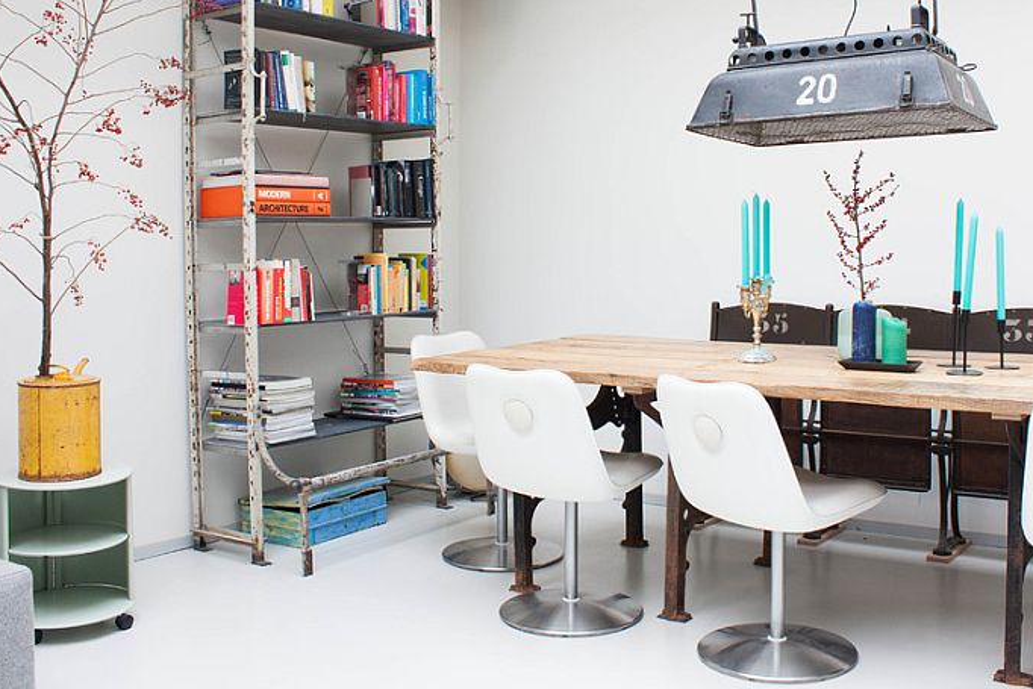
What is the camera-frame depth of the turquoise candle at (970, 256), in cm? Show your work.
Opposite edges: (974, 214), (966, 311)
Physical size across the line of sight ≈ 28.0 cm
Size in pixels = sqrt((974 - 966)^2 + (311 - 214)^2) = 97 px
Focal length ≈ 1070 px
Distance from the camera = focal length * physical size / size in pixels = 1070 * 28.0 / 97 = 308.9 cm
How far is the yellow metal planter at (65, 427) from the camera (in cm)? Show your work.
Opposite edges: (59, 365), (59, 482)
Physical size across the line of sight ≈ 35.1 cm
Size in pixels = 482 - 365 = 117 px
Distance from the camera = focal length * physical size / size in pixels = 1070 * 35.1 / 117 = 321.0 cm
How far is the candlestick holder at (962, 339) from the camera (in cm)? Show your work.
Opposite edges: (963, 310), (963, 376)
Physical size across the line of sight ≈ 19.5 cm
Size in pixels = 376 - 310 = 66 px
Distance from the camera = focal length * physical size / size in pixels = 1070 * 19.5 / 66 = 316.1 cm
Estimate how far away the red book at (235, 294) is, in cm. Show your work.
Opposite edges: (234, 269), (234, 326)
Physical size across the line of sight ≈ 21.9 cm
Size in pixels = 326 - 269 = 57 px
Distance from the camera = focal length * physical size / size in pixels = 1070 * 21.9 / 57 = 411.1 cm
